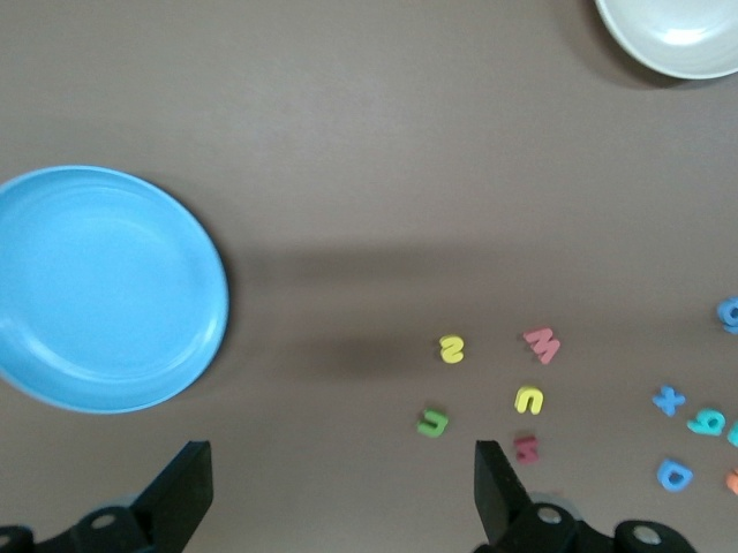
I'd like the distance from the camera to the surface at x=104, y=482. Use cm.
40.3cm
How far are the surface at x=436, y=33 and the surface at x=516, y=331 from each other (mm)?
262mm
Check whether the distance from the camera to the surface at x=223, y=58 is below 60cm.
yes
